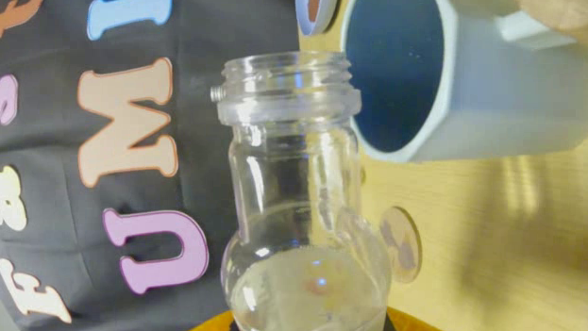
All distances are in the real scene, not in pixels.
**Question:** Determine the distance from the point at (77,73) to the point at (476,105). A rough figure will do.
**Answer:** 100 cm

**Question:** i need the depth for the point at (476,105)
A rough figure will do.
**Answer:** 8 cm

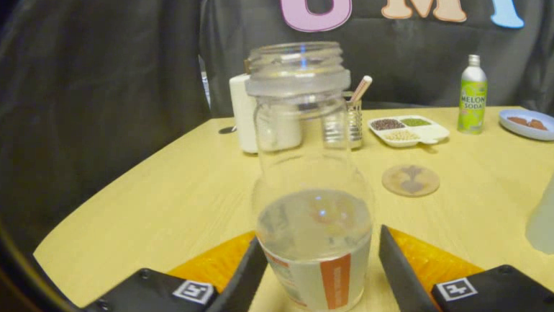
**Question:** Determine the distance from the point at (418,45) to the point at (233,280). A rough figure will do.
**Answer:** 88 cm

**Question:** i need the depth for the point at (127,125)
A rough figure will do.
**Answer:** 53 cm

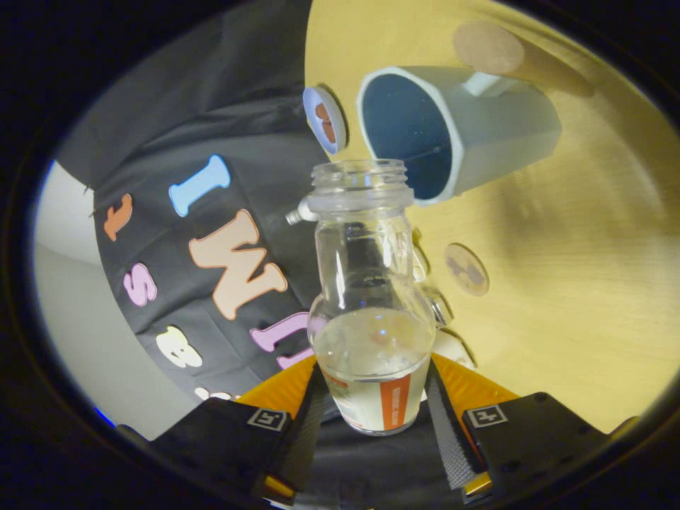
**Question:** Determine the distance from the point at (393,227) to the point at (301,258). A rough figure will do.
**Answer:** 73 cm

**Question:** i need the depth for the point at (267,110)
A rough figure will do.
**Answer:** 71 cm

